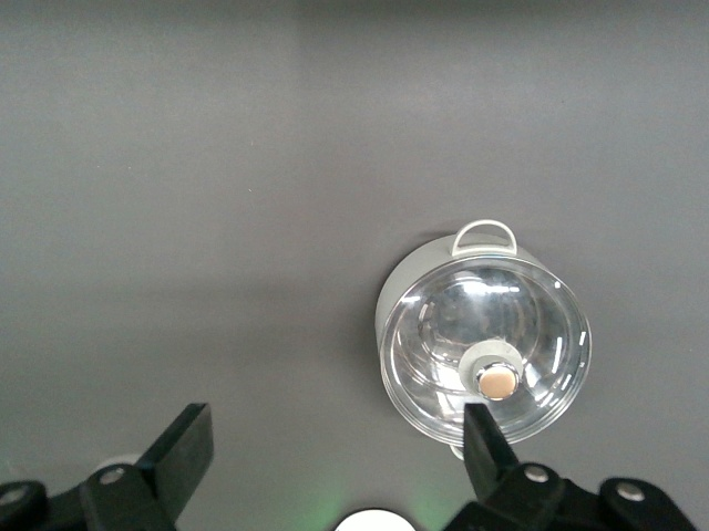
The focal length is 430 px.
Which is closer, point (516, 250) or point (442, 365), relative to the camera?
point (516, 250)

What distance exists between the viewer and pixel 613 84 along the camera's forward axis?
20.97 inches

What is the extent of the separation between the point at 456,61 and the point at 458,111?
5.9cm

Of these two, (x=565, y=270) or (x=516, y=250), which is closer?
(x=516, y=250)

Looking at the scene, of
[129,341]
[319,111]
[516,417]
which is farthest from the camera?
[129,341]

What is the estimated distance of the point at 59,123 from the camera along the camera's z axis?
0.563 m

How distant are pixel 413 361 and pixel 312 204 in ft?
0.808

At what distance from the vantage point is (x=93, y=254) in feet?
1.993

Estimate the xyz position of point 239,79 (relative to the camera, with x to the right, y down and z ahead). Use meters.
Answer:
(-0.150, -0.240, 0.543)

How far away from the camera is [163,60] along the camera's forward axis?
1.772 feet

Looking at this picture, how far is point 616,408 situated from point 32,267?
891 millimetres

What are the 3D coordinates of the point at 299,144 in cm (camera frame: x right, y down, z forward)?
(-7.6, -16.1, 56.2)

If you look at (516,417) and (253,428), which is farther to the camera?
(253,428)

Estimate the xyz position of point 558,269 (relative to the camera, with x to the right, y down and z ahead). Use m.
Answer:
(0.280, 0.003, 0.594)

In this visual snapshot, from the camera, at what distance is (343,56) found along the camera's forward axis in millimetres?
533

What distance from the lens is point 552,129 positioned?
1.799 ft

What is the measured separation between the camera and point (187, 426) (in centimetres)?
13.4

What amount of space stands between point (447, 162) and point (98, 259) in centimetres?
50.7

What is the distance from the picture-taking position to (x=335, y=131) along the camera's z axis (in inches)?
21.90

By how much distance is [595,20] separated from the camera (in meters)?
0.515

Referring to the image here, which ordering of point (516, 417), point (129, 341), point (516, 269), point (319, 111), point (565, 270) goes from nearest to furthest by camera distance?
point (516, 269) → point (516, 417) → point (319, 111) → point (565, 270) → point (129, 341)

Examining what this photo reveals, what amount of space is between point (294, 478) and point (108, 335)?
367mm

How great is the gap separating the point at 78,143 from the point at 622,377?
0.839 m
